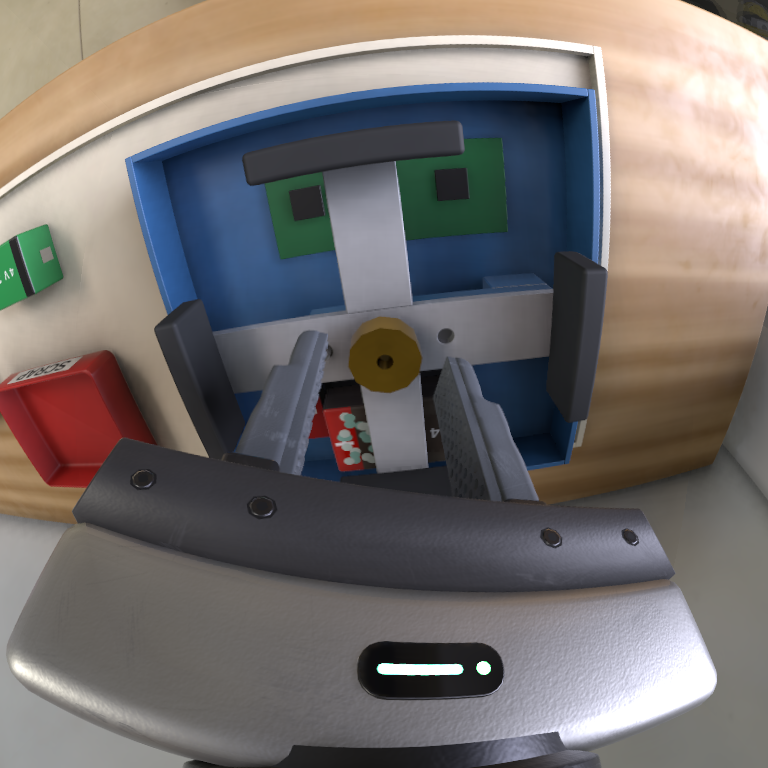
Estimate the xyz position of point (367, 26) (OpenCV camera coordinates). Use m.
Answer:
(-0.009, -0.205, 0.161)

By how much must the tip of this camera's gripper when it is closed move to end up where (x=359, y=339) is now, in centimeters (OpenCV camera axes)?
(-0.9, -1.0, -0.1)

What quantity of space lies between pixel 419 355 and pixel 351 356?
27 mm

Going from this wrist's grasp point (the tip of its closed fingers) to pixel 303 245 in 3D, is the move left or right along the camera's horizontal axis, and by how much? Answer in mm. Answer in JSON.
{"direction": "left", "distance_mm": 41}

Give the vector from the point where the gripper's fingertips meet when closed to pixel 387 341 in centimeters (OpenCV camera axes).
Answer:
(0.2, -1.0, 0.0)

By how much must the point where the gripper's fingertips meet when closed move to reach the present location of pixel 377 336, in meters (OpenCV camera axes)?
(-0.002, -0.012, -0.001)

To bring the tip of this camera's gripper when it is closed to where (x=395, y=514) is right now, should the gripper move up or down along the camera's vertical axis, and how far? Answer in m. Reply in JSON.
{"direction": "down", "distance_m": 0.028}

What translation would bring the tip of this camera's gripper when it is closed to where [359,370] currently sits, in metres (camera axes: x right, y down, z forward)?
(-0.010, 0.001, 0.007)

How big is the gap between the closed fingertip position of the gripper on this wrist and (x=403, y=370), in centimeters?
1.1

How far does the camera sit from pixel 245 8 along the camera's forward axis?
148mm

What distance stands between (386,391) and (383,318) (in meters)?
0.030

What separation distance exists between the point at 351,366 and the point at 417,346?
0.028 meters

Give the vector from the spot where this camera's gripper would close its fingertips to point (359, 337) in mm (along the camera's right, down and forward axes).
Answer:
(-9, -11, -1)

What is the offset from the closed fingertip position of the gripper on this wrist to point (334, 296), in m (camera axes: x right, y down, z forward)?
(-0.026, -0.041, 0.056)

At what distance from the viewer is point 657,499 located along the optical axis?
1.116 ft

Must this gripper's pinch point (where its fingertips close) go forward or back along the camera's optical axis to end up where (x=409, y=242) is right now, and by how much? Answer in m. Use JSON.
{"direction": "forward", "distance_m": 0.041}

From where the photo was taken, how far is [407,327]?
15.9 centimetres

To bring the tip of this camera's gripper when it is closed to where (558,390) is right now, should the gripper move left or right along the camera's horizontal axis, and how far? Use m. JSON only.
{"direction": "right", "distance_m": 0.079}

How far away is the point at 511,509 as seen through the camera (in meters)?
0.068

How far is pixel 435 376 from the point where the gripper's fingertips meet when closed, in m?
0.071
